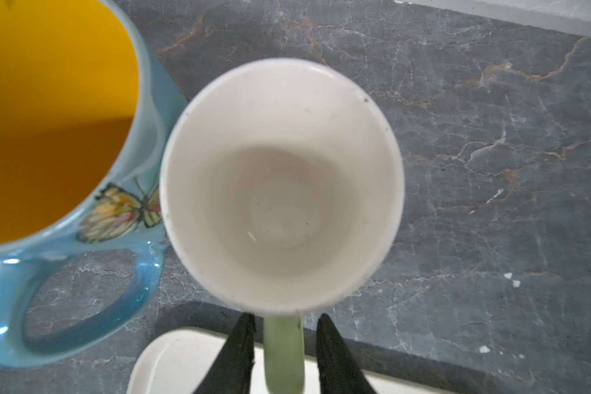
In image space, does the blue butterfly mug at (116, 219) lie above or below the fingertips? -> above
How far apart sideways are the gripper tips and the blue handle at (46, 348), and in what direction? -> left by 9.0 cm
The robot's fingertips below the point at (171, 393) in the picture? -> no
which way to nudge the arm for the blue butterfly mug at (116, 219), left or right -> left
